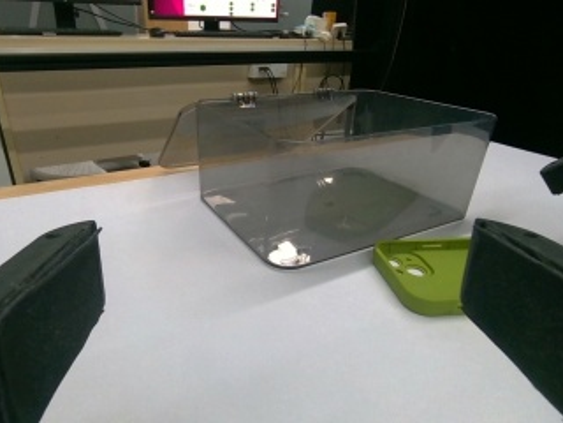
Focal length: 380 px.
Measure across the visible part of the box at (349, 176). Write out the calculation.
True size ≈ 25.2 cm
Opposite edges: (202, 183), (478, 171)
Apparent size = √((478 - 202)² + (183 - 171)²) = 276 px
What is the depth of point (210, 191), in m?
0.366
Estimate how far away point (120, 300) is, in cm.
25.1
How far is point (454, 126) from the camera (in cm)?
30.0
